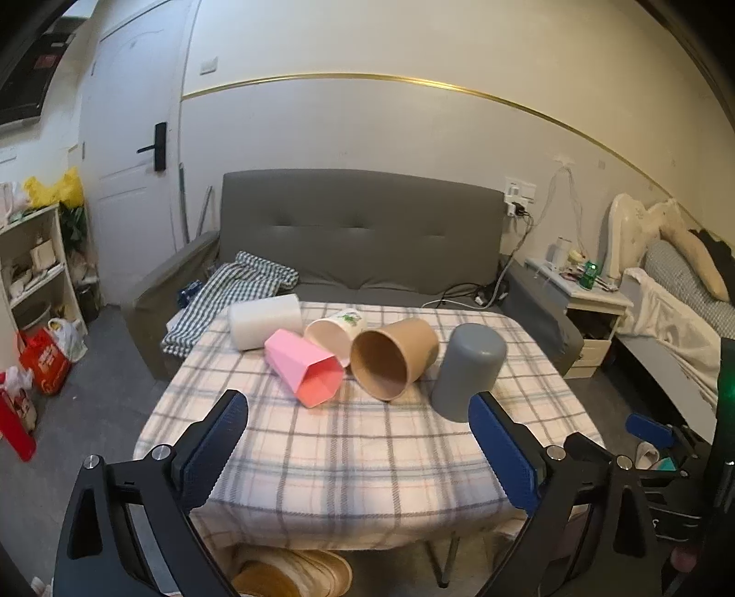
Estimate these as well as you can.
Question: Is the nightstand seen at (584, 294) nearer to the point the photo was taken from than the plaid-covered table seen at (367, 450)?
Answer: no

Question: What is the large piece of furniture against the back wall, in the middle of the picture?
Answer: A grey sofa

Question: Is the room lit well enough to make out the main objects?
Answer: Yes, the indoor light is a little dim, but the main objects are easy to make out.

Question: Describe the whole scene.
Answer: A table with a plaid cloth stands in front of a grey sofa, with several cups and cylinder-shaped containers on it. There is a white door and a shelf on the left, and a nightstand and part of a bed on the right. Black and blue gripper fingers reach in from the bottom of the view.

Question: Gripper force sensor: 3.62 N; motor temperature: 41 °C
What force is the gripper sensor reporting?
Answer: The gripper force sensor reports 3.62 N.

